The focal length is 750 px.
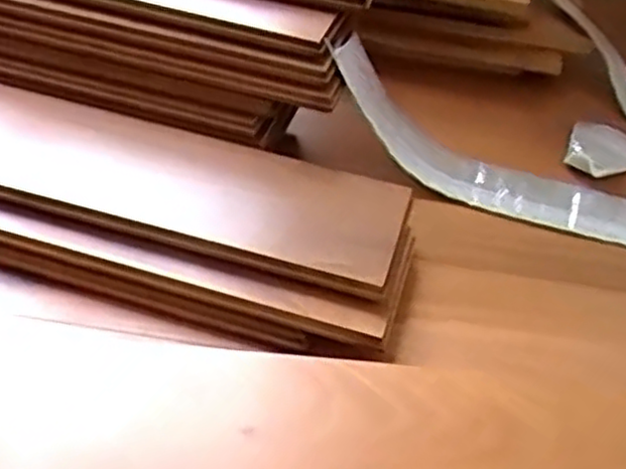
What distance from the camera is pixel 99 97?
70.8 cm

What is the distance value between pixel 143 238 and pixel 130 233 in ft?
0.04

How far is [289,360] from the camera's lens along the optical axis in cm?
53.2

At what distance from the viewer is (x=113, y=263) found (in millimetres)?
598

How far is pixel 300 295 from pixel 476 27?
0.46 metres

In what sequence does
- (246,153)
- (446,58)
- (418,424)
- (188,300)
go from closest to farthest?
(418,424) → (188,300) → (246,153) → (446,58)

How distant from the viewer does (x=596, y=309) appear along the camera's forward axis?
0.62 m

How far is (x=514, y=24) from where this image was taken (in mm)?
864

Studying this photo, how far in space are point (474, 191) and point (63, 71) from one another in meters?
0.41

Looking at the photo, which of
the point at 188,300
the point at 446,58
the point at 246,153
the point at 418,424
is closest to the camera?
the point at 418,424

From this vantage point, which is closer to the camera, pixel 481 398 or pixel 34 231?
pixel 481 398

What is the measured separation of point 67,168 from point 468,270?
37.4 cm

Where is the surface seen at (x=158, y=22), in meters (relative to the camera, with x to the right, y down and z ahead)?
(-0.141, -0.194, 0.692)

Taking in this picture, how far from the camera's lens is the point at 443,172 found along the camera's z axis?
737 mm

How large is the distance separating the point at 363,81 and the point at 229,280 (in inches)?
9.67

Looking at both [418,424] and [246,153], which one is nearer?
[418,424]

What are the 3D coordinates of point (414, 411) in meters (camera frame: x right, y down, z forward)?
(0.070, 0.121, 0.509)

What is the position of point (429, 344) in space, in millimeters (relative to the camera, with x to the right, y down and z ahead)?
(92, 87, 588)

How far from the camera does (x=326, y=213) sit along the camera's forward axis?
0.63 m

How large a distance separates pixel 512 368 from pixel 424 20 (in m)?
0.49

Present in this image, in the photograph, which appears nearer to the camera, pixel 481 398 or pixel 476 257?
pixel 481 398

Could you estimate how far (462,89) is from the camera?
3.014 feet

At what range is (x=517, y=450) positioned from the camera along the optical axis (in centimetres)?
49.4
